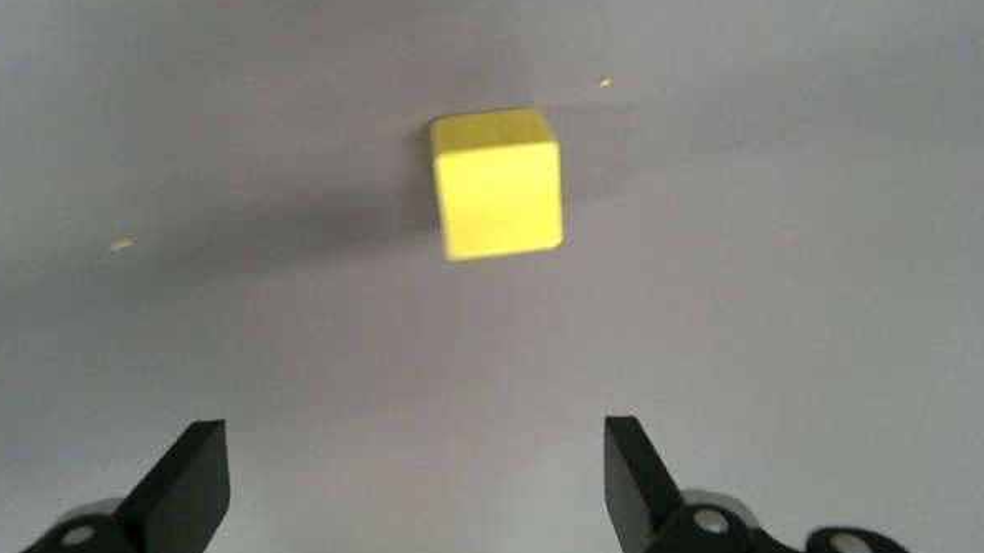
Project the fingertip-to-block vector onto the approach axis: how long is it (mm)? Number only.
98
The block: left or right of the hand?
right
